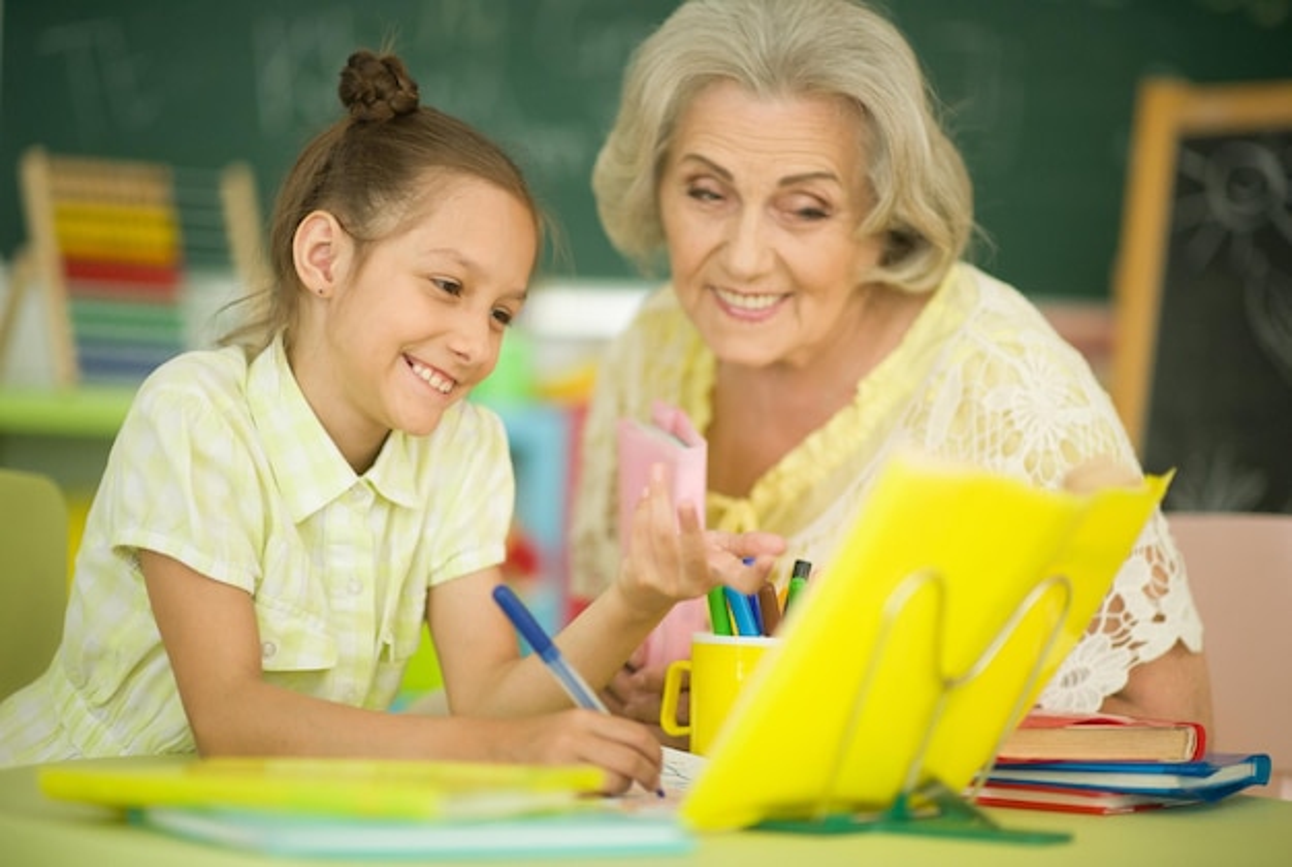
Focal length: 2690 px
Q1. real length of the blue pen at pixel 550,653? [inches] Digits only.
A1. 6.3

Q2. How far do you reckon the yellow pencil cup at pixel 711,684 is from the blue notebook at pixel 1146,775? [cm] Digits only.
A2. 27.8

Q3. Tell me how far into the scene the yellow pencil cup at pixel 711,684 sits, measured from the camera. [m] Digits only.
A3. 1.716

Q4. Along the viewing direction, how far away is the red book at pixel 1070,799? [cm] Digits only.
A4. 164.8

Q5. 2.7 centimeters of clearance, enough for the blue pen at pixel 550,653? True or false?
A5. true

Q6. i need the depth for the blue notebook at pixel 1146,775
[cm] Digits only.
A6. 166.5

